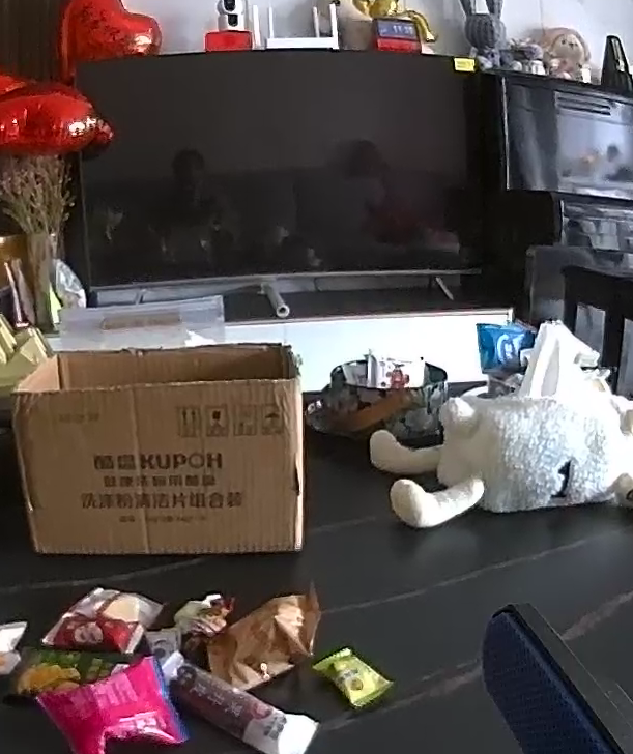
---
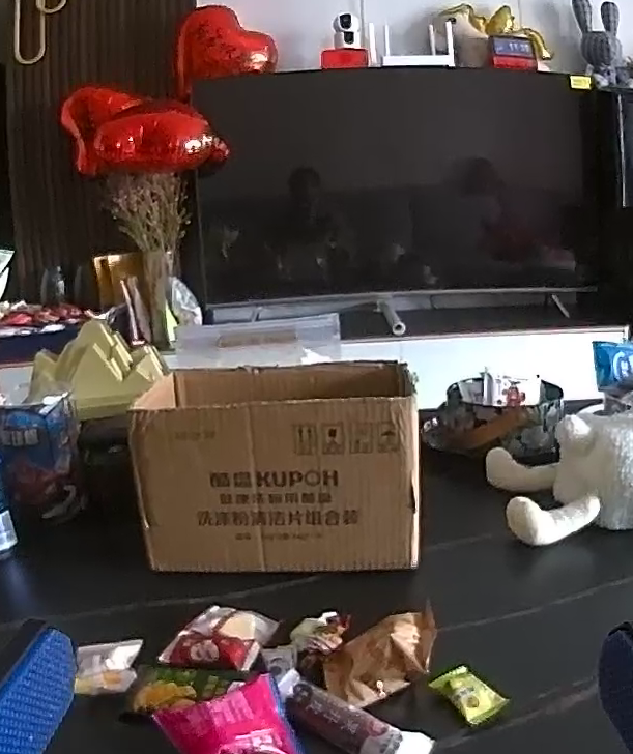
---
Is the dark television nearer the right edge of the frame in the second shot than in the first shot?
yes
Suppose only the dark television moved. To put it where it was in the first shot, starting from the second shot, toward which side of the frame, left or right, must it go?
left
